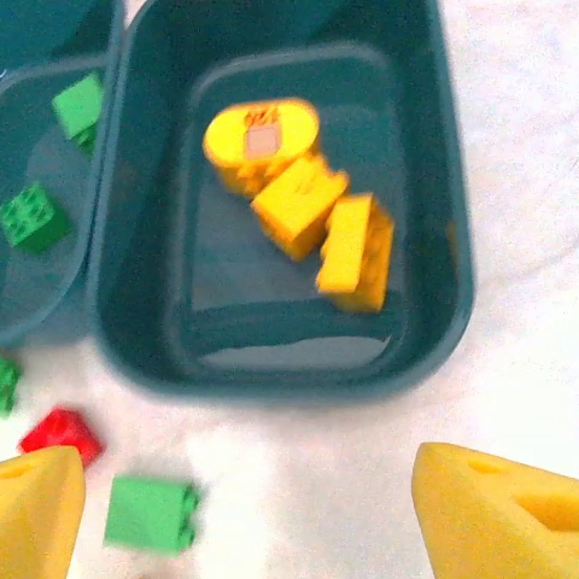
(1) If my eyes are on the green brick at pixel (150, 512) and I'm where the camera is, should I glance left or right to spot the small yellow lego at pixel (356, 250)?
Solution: right
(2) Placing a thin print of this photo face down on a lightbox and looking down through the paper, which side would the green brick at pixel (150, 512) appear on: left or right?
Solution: right
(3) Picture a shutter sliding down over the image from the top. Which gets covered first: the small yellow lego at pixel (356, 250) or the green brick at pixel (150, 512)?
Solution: the small yellow lego
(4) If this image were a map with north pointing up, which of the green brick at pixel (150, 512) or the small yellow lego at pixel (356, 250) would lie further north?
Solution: the small yellow lego
